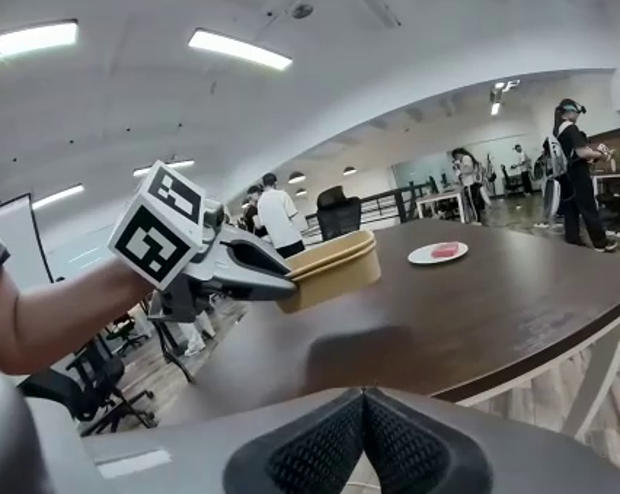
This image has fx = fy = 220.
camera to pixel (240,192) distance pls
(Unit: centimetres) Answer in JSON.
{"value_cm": 513}
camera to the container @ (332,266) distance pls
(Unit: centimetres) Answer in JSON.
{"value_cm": 26}
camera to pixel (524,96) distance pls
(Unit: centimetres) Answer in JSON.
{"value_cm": 321}
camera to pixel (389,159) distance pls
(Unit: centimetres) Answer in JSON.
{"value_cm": 464}
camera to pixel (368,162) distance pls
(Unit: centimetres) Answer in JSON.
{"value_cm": 479}
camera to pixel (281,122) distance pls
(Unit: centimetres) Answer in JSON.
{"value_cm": 397}
